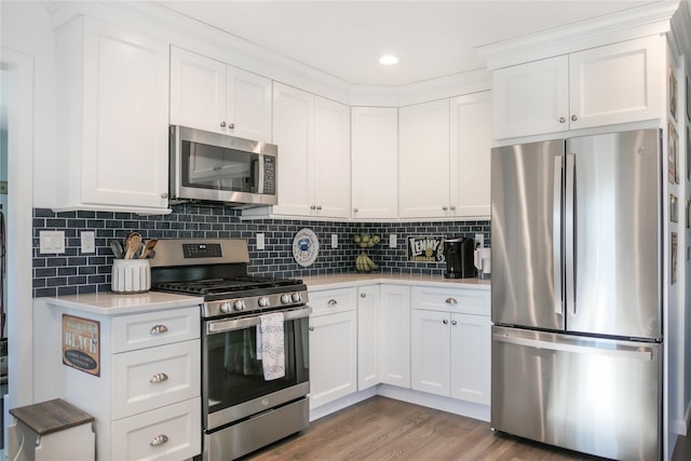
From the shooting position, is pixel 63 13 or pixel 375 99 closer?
pixel 63 13

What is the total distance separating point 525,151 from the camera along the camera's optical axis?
9.66 ft

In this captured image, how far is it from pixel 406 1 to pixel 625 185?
1.49 meters

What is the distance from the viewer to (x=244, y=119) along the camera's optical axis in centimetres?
314

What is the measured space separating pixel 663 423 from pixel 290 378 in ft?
6.57

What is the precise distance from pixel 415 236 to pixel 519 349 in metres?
1.54

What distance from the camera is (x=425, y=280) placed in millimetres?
3637

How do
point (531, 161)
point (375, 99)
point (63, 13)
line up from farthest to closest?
point (375, 99)
point (531, 161)
point (63, 13)

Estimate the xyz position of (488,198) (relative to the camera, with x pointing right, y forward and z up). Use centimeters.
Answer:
(103, 357, 23)

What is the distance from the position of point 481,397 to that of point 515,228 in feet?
3.80

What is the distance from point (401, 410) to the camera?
3.52 m

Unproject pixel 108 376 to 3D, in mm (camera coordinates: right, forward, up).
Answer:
(-1035, 2160, -636)

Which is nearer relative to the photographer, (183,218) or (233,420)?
(233,420)

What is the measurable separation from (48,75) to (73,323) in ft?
4.17

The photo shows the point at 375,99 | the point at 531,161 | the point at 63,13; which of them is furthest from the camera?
the point at 375,99

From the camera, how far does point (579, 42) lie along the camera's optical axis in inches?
111

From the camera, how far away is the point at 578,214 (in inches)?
108

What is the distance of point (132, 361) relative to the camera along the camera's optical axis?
87.5 inches

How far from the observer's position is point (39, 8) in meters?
2.52

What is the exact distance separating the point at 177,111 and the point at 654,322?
2779mm

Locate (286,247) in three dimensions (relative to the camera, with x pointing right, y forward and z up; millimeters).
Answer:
(-458, 3854, -135)

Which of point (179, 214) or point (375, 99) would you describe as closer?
point (179, 214)

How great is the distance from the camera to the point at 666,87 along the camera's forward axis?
102 inches
